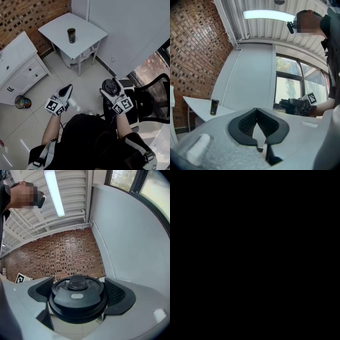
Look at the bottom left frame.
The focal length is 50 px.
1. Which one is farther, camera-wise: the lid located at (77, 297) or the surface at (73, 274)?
The surface at (73, 274).
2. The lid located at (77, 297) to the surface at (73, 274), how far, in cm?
132.6 centimetres.
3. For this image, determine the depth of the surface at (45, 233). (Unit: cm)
142.7 centimetres.
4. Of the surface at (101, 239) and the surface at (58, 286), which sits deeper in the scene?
The surface at (101, 239).
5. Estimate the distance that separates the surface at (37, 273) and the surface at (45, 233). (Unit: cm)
145.1 centimetres.
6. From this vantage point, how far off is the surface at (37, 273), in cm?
113.2 centimetres.
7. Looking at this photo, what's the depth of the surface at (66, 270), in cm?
126.5 centimetres.
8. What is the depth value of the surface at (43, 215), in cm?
107.8 centimetres.
